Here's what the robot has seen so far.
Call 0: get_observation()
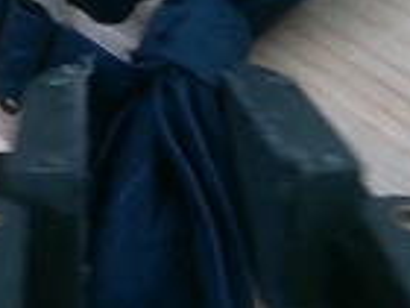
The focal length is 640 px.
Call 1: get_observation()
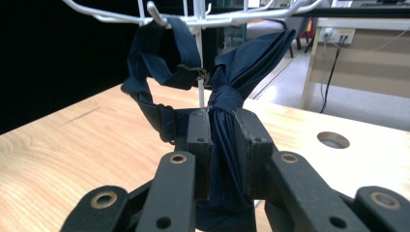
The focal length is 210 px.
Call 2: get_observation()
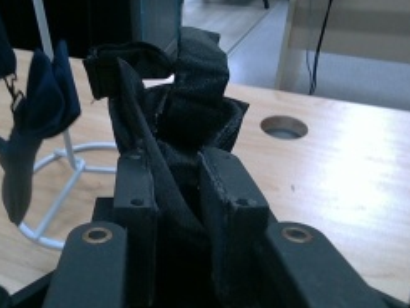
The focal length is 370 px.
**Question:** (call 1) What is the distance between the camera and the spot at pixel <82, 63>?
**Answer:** 1148 millimeters

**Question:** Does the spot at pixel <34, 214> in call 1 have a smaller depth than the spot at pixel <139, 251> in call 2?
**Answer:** no

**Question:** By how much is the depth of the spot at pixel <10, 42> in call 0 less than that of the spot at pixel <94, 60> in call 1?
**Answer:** 1108 millimeters

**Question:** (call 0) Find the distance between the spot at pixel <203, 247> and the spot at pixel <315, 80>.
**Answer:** 49 millimeters

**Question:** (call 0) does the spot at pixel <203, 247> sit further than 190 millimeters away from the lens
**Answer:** no

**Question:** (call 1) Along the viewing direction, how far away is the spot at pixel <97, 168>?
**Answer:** 315 millimeters

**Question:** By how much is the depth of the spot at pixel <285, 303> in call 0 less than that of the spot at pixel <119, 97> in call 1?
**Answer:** 454 millimeters

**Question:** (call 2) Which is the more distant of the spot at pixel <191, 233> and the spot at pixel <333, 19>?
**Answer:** the spot at pixel <333, 19>

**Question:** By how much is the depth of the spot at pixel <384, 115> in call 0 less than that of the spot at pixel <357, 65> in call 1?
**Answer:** 1075 millimeters

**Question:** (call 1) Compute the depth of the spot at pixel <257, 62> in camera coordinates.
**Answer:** 128 millimeters

